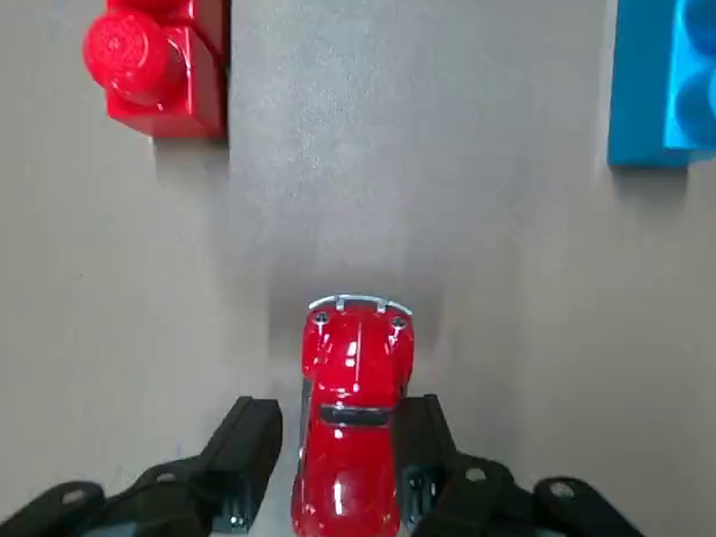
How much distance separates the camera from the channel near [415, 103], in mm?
195 millimeters.
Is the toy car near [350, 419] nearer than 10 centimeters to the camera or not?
No.
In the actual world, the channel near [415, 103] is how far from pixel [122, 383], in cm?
17.8 centimeters.
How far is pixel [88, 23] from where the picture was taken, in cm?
19.2 centimeters.
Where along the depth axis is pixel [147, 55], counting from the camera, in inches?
5.5 inches.
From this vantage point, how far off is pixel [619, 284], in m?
0.200 meters.
